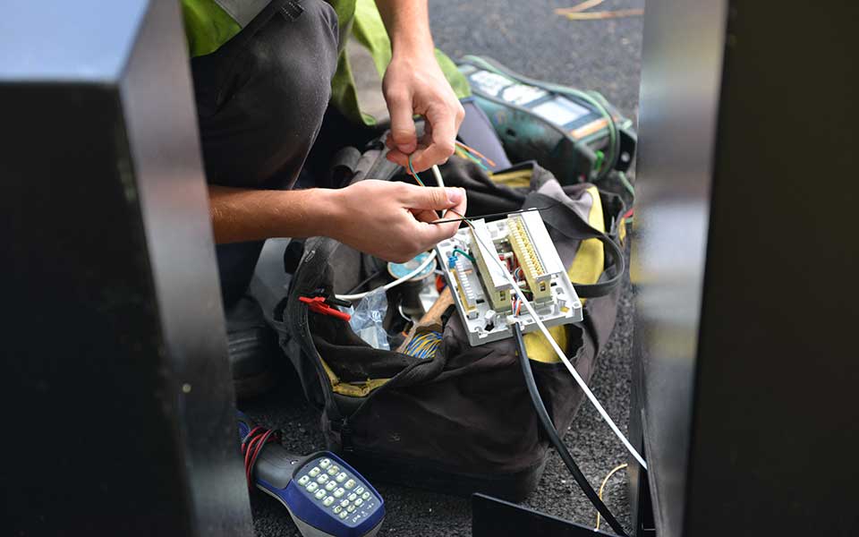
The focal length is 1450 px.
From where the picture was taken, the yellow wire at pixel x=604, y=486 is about 1.73 m away.
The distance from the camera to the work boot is 1.83 m.
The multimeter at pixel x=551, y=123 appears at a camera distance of 2.14 m.
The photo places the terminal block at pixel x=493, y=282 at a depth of 1.69 m.
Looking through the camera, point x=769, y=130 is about 1.14 m away.
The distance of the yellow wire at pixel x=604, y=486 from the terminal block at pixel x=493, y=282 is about 0.28 m.
